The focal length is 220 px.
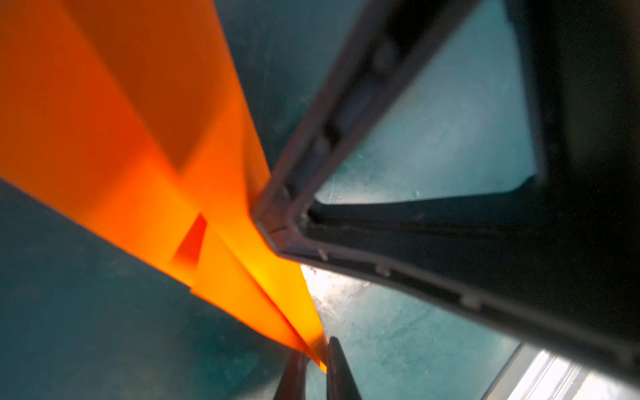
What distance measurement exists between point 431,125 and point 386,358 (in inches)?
4.43

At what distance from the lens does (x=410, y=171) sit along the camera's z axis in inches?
4.26

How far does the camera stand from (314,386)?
0.105 m

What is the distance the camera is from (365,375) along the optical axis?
11.3 cm

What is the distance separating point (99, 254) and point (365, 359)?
0.117m

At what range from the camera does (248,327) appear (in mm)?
91

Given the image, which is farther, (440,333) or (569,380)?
(569,380)

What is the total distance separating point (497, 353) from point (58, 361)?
0.219 metres

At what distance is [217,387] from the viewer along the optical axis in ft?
0.295

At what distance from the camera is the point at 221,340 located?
88 mm

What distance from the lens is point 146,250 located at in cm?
7.4

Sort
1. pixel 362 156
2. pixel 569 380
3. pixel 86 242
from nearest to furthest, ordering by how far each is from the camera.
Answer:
pixel 86 242, pixel 362 156, pixel 569 380

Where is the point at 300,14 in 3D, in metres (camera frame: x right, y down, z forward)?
(-0.006, -0.070, 0.085)

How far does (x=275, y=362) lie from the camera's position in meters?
0.097

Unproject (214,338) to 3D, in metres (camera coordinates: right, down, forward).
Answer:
(-0.040, 0.046, 0.087)

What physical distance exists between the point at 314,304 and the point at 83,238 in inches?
3.33

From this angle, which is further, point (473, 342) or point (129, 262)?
point (473, 342)
